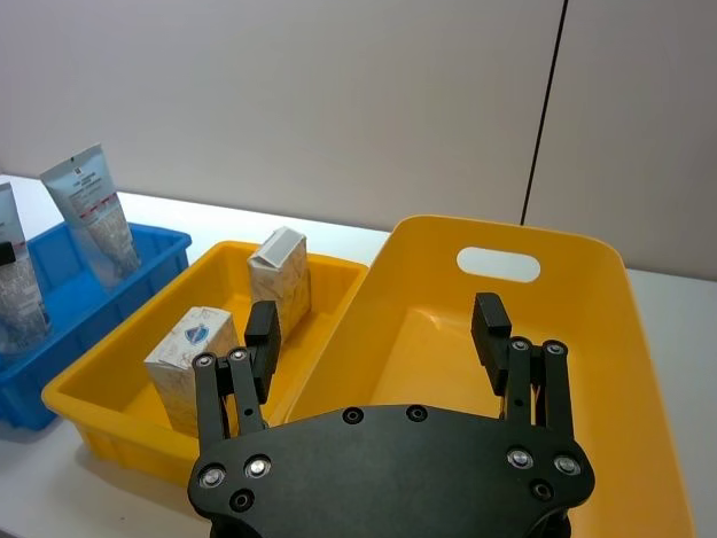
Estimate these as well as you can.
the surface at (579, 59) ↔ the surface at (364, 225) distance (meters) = 0.339
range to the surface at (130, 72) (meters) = 0.636
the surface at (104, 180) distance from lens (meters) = 0.422
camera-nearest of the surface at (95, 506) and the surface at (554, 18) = surface at (95, 506)
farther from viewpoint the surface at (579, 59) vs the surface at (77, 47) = surface at (77, 47)
